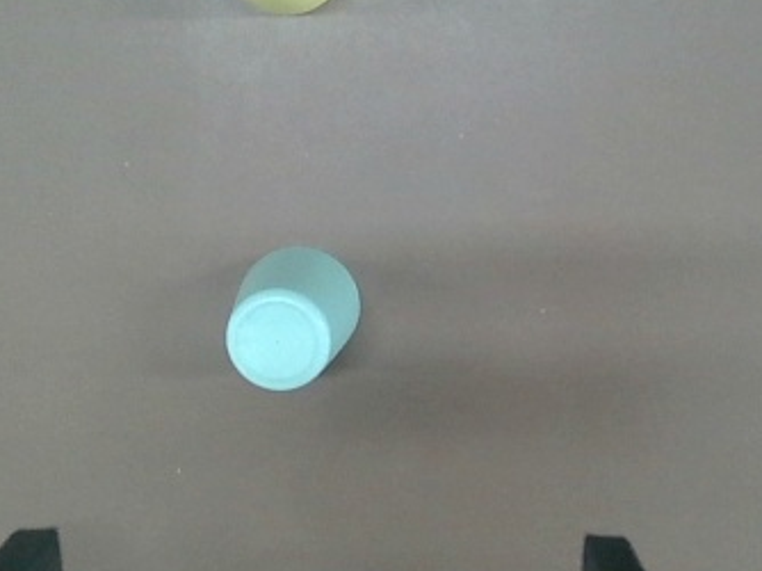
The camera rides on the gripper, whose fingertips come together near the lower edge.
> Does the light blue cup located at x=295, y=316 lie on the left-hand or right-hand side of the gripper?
left
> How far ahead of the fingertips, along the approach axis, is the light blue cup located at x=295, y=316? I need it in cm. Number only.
30.6
